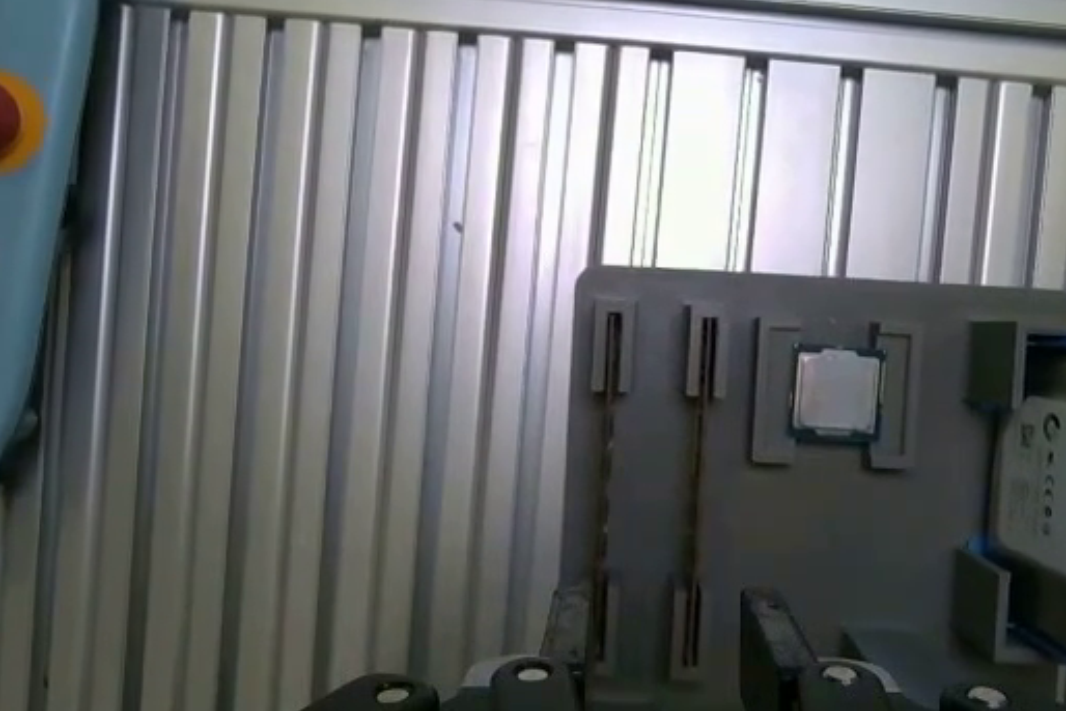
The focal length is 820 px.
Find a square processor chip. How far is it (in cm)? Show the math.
Position in the image: (836, 394)
Opposite edges: (833, 438), (840, 350)
Size in the image = √((840 − 833)² + (438 − 350)²) = 88 px
Real size ≈ 3.5 cm
Depth = focal length × real size / size in the image = 820 × 3.5 / 88 = 32.6 cm
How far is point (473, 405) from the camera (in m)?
0.337
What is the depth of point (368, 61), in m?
0.337
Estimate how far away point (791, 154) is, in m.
0.333
